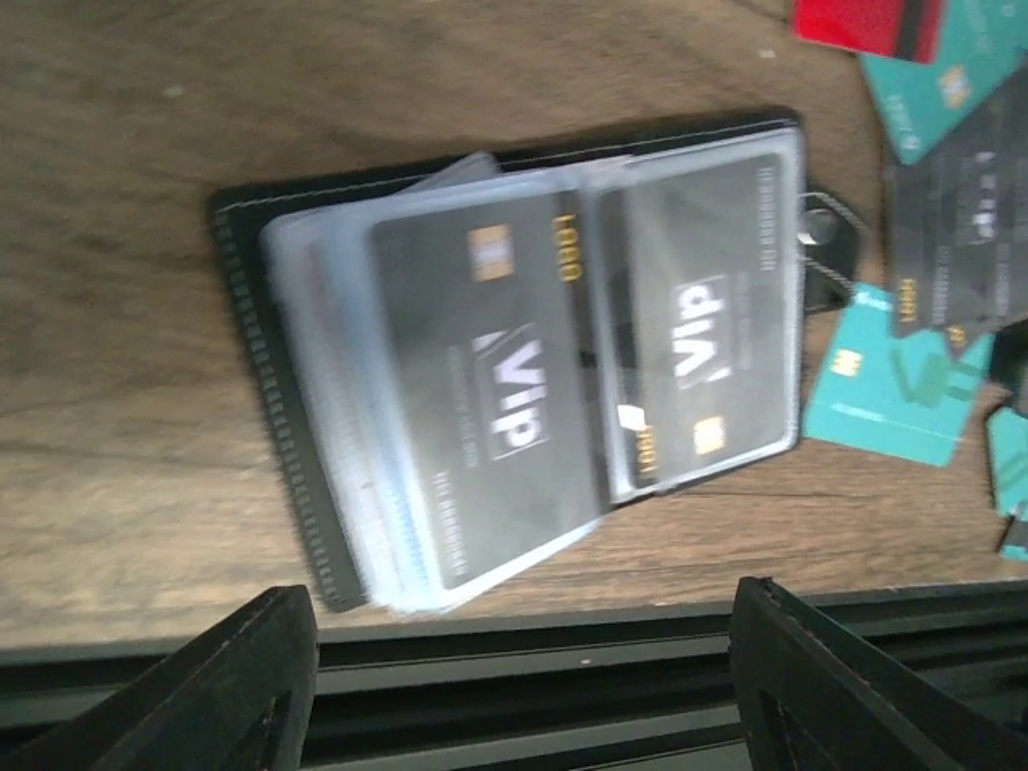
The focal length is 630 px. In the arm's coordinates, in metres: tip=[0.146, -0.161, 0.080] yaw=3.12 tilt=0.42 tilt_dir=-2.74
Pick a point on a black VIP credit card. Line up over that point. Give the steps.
Black VIP credit card: at (473, 277)
Where the gripper would land: (435, 490)
Error right in the picture ≈ 0.011 m
Error up in the picture ≈ 0.046 m
Picture right, in the arm's axes = (cos(yaw), sin(yaw)) = (cos(3.12), sin(3.12)) = (-1.000, 0.022)
Picture up, in the arm's axes = (-sin(yaw), cos(yaw)) = (-0.022, -1.000)
Move = error right × picture right + error up × picture up = 0.011 × (-1.000, 0.022) + 0.046 × (-0.022, -1.000) = (-0.012, -0.046) m
New position = tip + move = (0.146, -0.161) + (-0.012, -0.046) = (0.134, -0.207) m
Length of the move = √((-0.012)² + (-0.046)²) = 0.048 m
Lined up to begin with (within 0.02 m)? 0.048 ≥ 0.02, so no
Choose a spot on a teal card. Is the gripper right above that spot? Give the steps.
Teal card: at (890, 394)
Where the gripper would land: (435, 490)
Error right in the picture ≈ 0.173 m
Error up in the picture ≈ -0.003 m
Picture right, in the arm's axes = (cos(yaw), sin(yaw)) = (cos(3.12), sin(3.12)) = (-1.000, 0.022)
Picture up, in the arm's axes = (-sin(yaw), cos(yaw)) = (-0.022, -1.000)
Move = error right × picture right + error up × picture up = 0.173 × (-1.000, 0.022) + (-0.003) × (-0.022, -1.000) = (-0.173, 0.007) m
New position = tip + move = (0.146, -0.161) + (-0.173, 0.007) = (-0.027, -0.154) m
Length of the move = √((-0.173)² + 0.007²) = 0.173 m
Lined up (within 0.02 m)? 0.173 ≥ 0.02, so no
